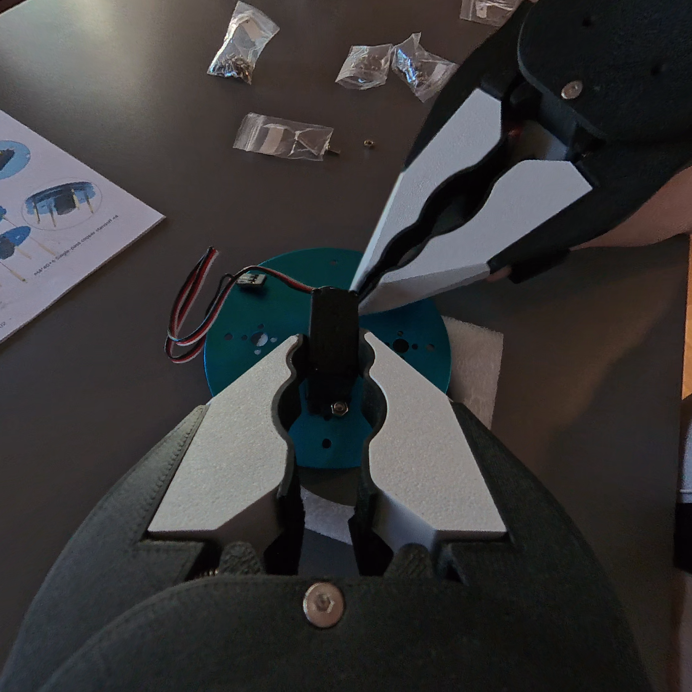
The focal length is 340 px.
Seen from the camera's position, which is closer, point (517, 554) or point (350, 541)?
point (517, 554)

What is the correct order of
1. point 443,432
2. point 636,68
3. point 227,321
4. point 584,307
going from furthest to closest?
point 584,307
point 227,321
point 636,68
point 443,432

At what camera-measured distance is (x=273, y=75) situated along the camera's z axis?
0.966ft

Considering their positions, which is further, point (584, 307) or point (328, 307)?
point (584, 307)

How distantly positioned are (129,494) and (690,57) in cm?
20.0

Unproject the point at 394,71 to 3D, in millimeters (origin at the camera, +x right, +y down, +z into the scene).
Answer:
(40, -230, 307)

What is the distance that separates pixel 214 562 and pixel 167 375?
0.416 ft

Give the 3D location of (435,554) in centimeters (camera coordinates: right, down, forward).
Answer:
(1.7, 4.0, 6.2)

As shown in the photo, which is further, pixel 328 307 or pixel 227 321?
pixel 227 321

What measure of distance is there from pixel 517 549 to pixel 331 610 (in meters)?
0.04

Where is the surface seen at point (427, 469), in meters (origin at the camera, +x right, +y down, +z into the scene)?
(0.018, 0.028, 0.074)

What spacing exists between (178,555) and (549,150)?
0.19 meters

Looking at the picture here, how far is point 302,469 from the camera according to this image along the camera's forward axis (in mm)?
151

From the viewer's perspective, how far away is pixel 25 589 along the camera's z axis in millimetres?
121

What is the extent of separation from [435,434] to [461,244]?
0.295ft

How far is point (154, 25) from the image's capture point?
0.32 m

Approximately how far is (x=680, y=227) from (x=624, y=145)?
95mm

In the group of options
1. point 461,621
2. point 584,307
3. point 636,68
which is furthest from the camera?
point 584,307

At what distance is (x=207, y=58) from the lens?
29.9 cm

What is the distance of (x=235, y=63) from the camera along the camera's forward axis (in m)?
0.28

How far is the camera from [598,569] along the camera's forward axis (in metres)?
0.06

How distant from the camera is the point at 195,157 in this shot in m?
0.24

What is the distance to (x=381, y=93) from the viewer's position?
11.49 inches
